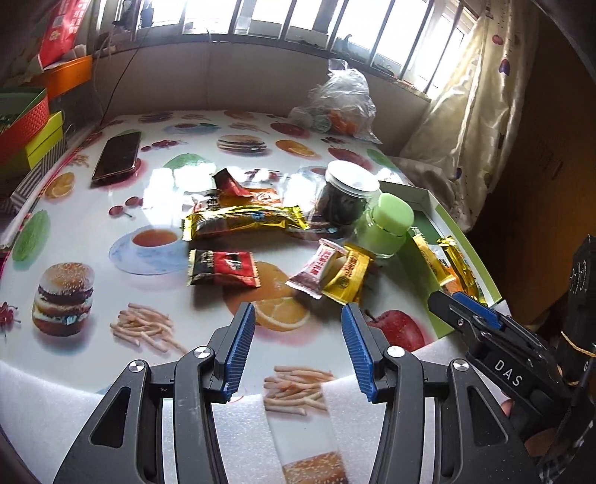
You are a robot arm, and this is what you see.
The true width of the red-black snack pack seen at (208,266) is 1.2 in.
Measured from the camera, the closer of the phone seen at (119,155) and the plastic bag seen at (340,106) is the phone.
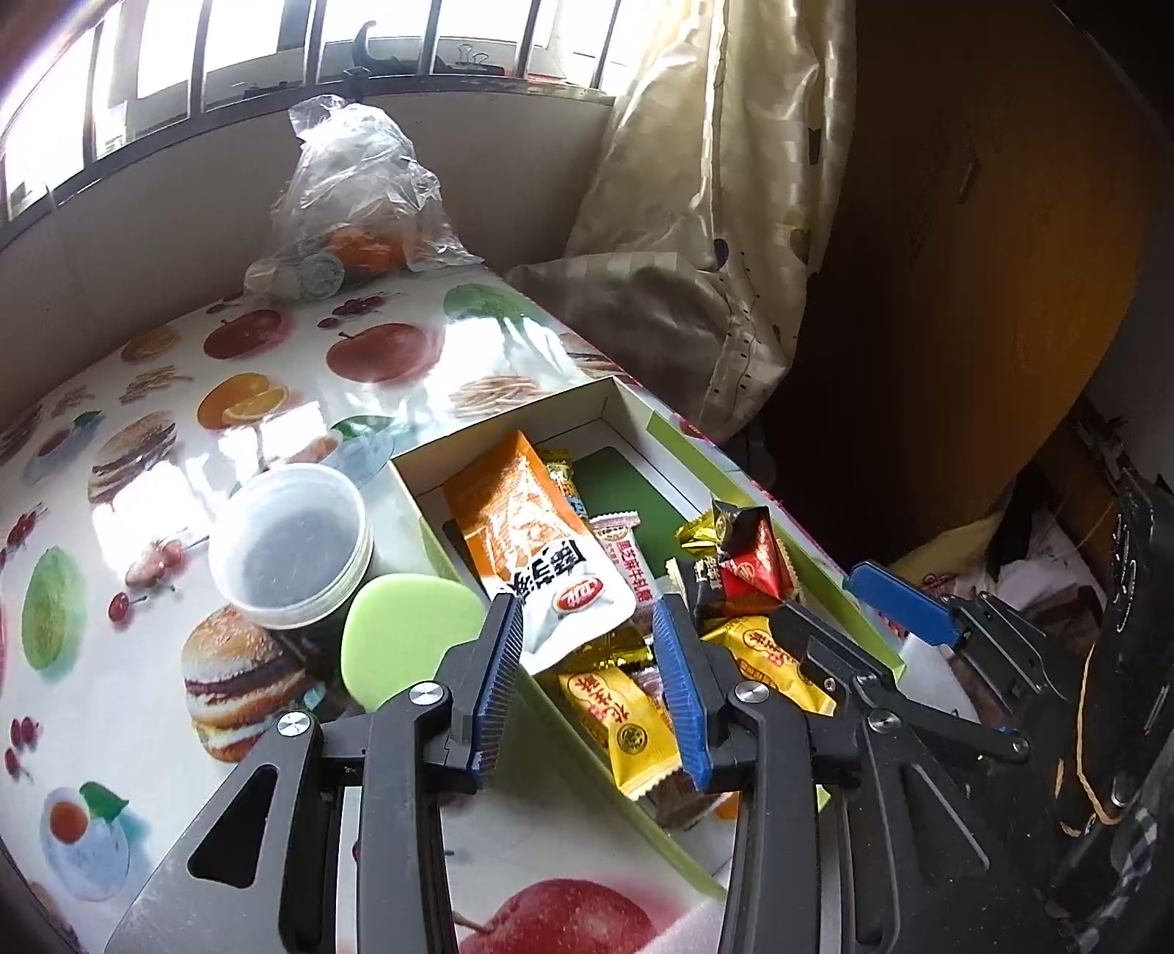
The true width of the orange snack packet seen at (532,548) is 2.1 in.
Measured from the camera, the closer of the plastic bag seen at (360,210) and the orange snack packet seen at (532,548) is the orange snack packet.
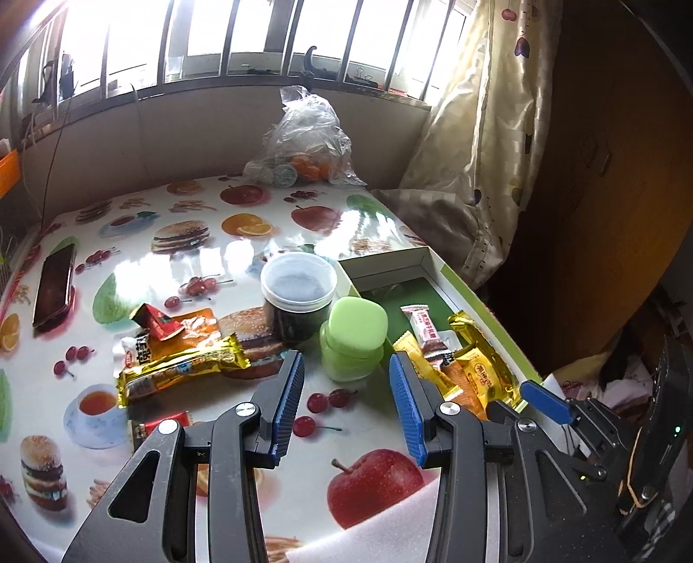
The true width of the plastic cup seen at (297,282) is 2.4 in.
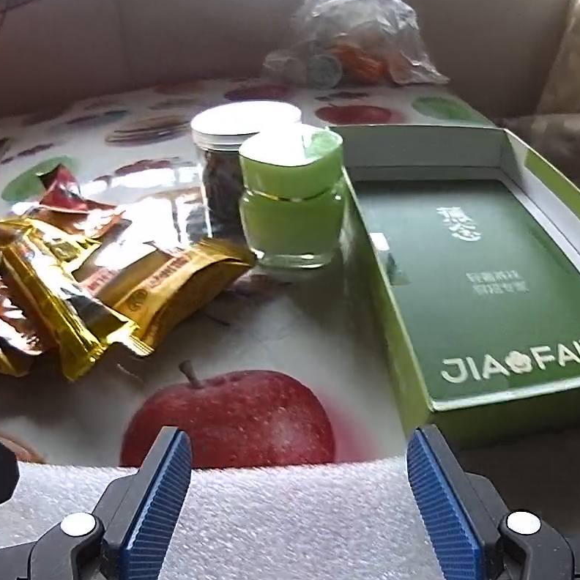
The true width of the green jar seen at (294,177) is 2.1 in.
